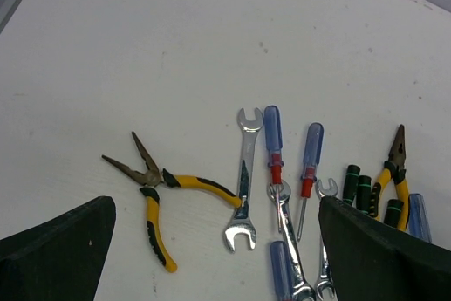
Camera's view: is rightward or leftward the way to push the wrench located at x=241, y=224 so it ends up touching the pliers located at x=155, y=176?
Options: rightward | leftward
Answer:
leftward
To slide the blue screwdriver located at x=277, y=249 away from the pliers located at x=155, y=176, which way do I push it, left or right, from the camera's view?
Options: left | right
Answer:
right
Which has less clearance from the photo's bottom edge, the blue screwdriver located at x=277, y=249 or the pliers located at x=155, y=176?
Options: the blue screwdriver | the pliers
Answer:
the blue screwdriver
